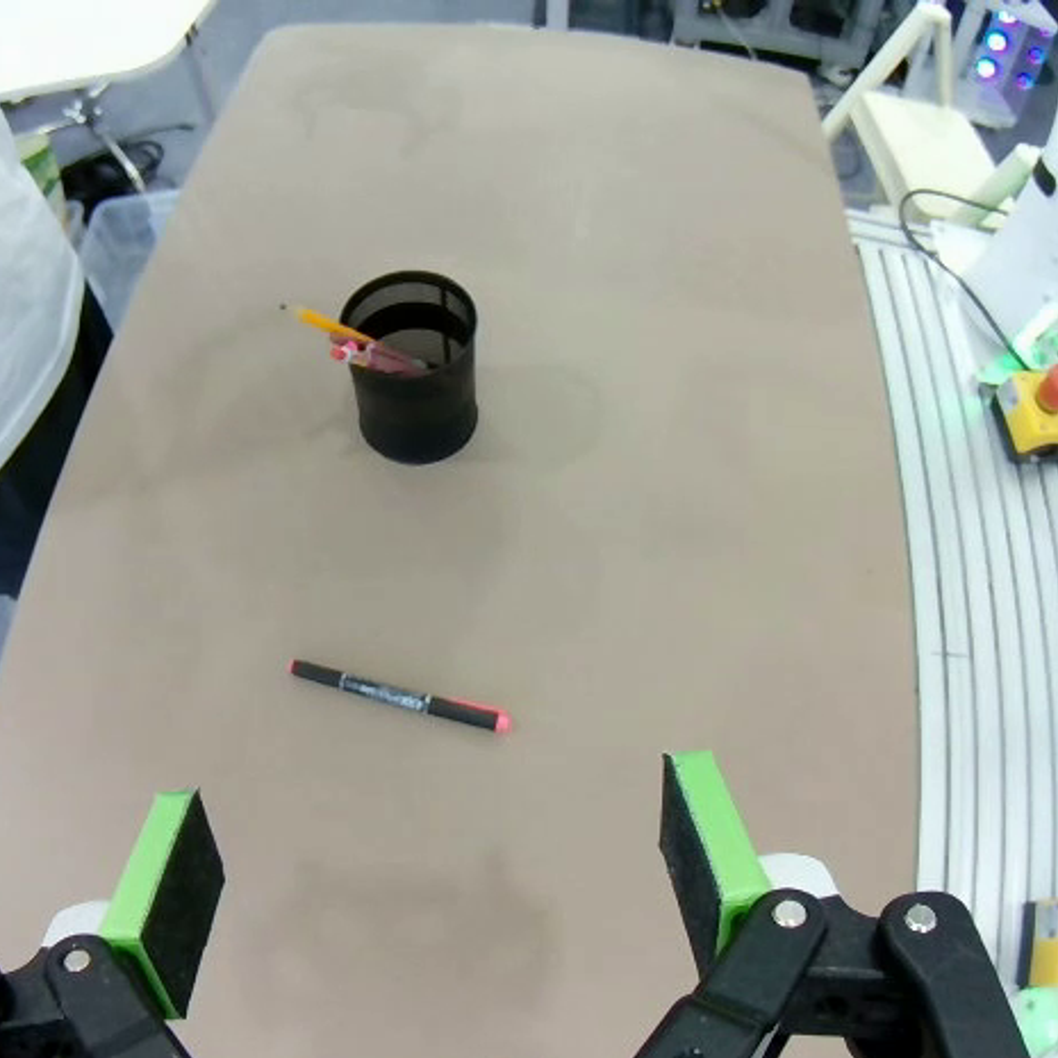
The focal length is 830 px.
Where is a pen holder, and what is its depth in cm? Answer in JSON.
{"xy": [417, 419], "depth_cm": 50.5}
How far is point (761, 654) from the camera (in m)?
0.485
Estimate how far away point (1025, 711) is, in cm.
58.0
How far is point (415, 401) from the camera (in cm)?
48.8
